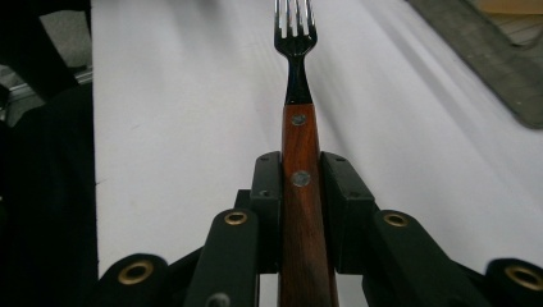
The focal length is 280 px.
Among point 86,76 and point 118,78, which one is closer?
point 118,78

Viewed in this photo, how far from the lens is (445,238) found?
14.0 centimetres

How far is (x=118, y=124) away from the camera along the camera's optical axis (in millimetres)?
203

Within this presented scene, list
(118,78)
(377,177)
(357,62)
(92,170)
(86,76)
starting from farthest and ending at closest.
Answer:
(86,76) → (92,170) → (118,78) → (357,62) → (377,177)

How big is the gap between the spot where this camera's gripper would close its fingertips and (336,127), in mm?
77

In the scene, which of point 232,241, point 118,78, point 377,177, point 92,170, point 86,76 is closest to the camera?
point 232,241

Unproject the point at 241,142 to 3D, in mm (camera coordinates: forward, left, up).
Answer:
(182, 19, 7)

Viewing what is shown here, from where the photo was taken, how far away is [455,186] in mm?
152

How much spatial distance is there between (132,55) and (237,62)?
0.095 metres

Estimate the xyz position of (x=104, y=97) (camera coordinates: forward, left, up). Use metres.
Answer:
(0.217, 0.131, 0.044)

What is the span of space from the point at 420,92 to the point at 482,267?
10.7 centimetres

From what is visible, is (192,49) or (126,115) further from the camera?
(192,49)

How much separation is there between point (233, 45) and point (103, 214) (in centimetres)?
15.5

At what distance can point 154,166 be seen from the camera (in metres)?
0.182

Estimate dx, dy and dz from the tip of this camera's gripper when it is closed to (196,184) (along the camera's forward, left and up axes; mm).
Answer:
(60, 55, -13)

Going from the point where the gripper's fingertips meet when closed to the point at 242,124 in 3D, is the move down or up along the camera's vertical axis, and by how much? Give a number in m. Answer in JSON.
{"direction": "up", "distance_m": 0.026}

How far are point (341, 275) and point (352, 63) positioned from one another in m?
0.144

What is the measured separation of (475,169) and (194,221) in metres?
0.162

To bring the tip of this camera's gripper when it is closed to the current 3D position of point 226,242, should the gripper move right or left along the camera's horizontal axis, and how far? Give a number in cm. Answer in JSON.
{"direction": "left", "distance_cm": 1.8}

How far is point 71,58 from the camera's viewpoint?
103.9 cm

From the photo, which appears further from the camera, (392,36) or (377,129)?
(392,36)

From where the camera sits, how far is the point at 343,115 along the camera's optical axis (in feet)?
0.595

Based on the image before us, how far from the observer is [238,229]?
6.0 cm

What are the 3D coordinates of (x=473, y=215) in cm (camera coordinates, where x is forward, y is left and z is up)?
(14.3, -10.5, -3.2)

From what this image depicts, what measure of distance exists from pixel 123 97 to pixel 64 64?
9.83 inches

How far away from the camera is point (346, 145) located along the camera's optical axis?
171 millimetres

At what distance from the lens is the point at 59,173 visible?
0.259 meters
